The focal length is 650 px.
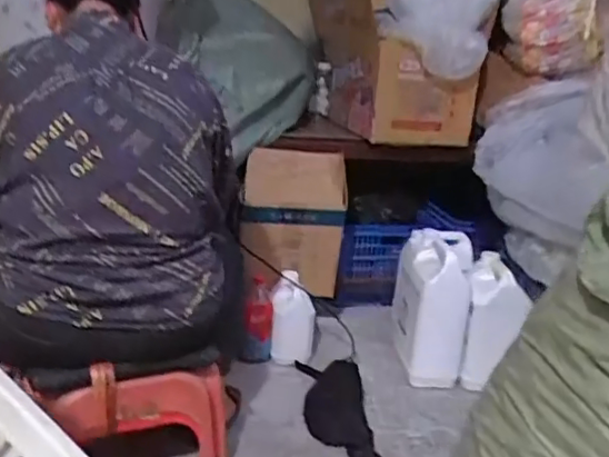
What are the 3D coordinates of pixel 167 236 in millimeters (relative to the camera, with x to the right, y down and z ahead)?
(-221, 12, 1039)

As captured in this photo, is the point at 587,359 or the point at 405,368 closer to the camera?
the point at 587,359

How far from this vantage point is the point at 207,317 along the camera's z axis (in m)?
1.07

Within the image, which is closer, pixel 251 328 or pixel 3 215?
pixel 3 215

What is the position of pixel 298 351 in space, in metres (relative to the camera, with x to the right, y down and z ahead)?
(-0.017, 0.338, 1.776)

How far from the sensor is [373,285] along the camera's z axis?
2077mm

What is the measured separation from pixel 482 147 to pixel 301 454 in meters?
0.83

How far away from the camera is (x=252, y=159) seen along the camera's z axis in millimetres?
1758

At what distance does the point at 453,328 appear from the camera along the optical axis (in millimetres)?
1638

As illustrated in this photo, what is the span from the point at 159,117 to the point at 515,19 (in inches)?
33.34

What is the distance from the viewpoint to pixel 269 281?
1723 millimetres

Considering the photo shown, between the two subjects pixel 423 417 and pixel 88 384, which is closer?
pixel 88 384

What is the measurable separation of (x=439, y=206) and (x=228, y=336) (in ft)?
2.53

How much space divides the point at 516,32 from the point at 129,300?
1034mm

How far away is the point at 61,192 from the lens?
973 mm

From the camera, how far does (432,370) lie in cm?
164.2

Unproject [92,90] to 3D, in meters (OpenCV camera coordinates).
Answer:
(-0.329, -0.214, 1.004)

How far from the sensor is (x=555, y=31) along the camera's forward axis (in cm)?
144.3

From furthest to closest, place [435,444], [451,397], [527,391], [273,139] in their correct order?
[273,139] > [451,397] > [435,444] > [527,391]

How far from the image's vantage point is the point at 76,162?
0.97 m

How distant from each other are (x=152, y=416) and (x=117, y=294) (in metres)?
0.25

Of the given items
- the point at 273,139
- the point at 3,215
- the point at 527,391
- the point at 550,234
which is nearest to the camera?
the point at 527,391

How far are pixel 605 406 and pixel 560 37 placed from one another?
1032mm
